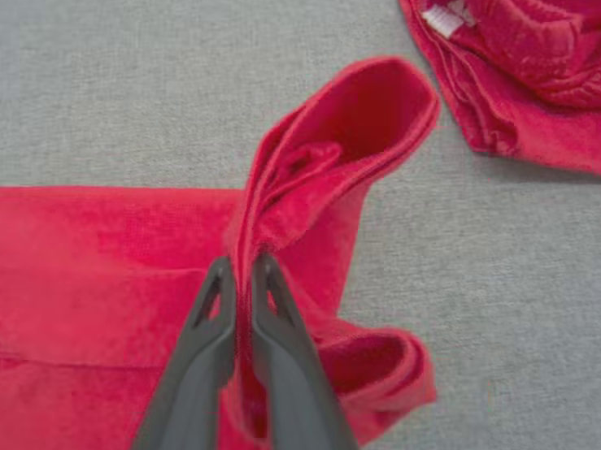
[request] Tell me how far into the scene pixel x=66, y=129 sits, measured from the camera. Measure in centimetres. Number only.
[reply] 20.0
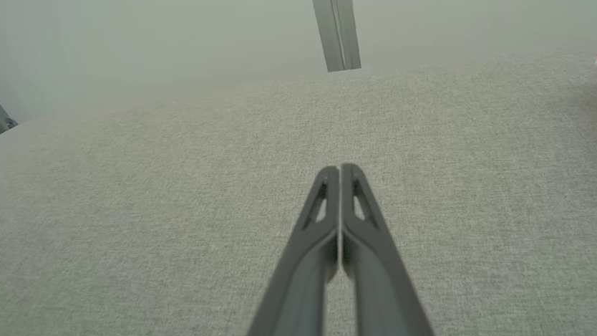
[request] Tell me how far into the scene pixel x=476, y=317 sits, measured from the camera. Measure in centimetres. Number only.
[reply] 17.1
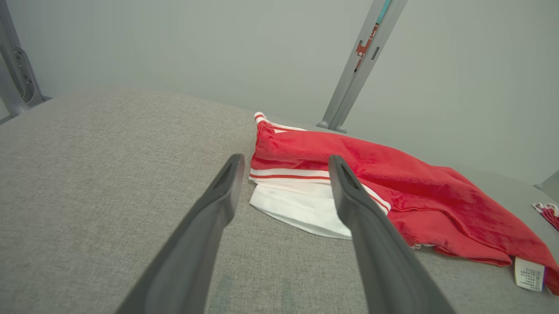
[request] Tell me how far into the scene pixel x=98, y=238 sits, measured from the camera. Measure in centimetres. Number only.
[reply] 16.0
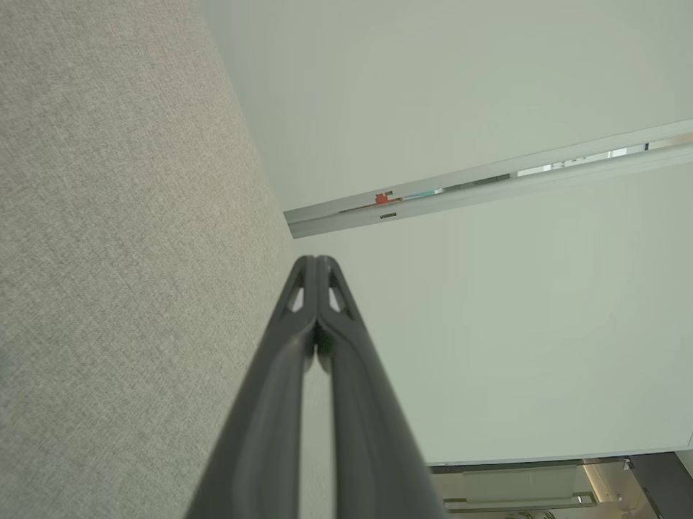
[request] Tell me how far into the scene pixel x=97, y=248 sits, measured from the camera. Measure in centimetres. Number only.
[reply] 16.3
